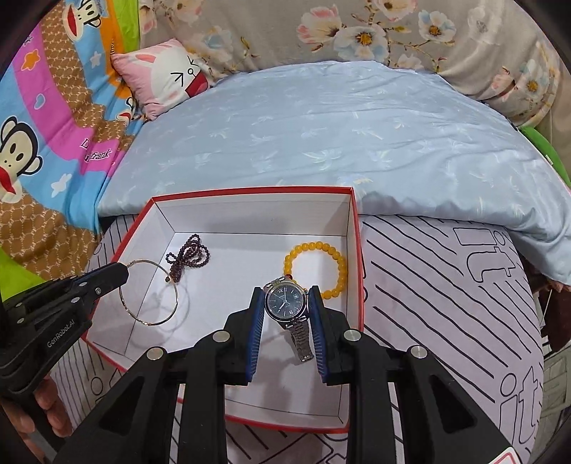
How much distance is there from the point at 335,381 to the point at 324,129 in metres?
0.35

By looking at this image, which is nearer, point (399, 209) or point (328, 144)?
point (399, 209)

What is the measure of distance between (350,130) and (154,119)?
26.65 inches

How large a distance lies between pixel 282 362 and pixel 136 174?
0.40 meters

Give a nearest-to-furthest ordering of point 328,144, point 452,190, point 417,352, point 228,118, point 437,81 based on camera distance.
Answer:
point 417,352
point 452,190
point 328,144
point 228,118
point 437,81

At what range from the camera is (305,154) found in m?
0.28

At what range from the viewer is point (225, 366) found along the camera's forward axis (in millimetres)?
64

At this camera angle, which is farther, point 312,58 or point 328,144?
point 312,58

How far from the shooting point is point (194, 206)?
23.0cm

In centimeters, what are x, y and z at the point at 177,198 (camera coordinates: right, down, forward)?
(-12.2, -4.7, 22.4)

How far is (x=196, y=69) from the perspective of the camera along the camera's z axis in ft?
2.16

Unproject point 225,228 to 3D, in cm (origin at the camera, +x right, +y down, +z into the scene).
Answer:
(-7.1, -1.4, 25.0)

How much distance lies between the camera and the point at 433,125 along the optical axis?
33.2 centimetres

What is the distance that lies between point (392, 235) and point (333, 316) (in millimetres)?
167

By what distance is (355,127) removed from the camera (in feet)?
1.07

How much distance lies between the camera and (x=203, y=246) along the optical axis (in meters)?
0.24

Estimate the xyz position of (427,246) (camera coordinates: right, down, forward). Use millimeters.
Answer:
(153, 7, 206)

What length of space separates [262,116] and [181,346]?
418 mm

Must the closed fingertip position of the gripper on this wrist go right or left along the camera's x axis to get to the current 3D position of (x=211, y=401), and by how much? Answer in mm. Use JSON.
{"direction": "left", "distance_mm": 21}

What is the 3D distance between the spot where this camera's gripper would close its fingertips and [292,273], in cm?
8.3

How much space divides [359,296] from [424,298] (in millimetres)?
98

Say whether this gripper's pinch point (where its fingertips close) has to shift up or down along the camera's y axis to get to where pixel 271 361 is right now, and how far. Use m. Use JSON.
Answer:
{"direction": "down", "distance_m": 0.063}

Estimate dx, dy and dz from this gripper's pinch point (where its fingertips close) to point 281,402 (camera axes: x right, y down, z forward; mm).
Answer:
(-5, 91, 10)

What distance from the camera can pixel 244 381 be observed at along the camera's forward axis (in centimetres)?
6.1

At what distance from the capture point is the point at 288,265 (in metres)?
0.22

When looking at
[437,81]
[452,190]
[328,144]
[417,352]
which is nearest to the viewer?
[417,352]
